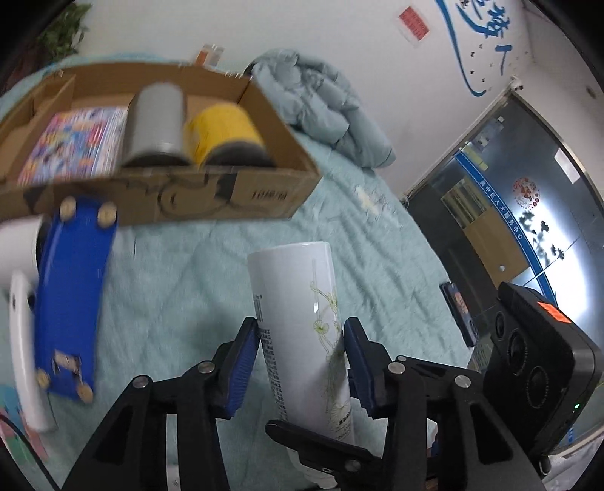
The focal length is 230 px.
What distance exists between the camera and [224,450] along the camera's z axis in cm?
13.8

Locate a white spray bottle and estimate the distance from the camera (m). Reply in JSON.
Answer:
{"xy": [302, 325], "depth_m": 0.101}

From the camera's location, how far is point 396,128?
1548 mm

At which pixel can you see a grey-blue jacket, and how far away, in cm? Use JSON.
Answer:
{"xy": [325, 109], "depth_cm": 55.2}

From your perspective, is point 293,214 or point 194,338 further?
point 293,214

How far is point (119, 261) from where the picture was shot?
177mm

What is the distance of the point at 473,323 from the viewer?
0.502 metres

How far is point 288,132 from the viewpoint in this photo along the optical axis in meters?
0.344

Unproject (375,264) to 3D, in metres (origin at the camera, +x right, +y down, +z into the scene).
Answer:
(0.130, 0.004, 0.395)

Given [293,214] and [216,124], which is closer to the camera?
[216,124]

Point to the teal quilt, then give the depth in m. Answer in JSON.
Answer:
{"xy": [181, 283], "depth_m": 0.206}

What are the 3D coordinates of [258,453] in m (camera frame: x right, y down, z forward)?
(-0.038, 0.167, 0.150)

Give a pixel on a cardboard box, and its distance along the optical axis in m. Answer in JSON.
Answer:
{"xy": [234, 196], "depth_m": 0.248}

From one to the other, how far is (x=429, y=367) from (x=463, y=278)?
2802 millimetres

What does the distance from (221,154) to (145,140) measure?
8.2 cm

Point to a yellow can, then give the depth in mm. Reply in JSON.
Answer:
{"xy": [227, 135], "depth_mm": 218}

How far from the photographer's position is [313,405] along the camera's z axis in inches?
3.92

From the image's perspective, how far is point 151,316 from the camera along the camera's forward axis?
0.173 meters

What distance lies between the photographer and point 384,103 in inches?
50.08

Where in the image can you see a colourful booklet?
[76,143]

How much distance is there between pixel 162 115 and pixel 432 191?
299.0 cm

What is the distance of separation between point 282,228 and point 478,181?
9.104 ft
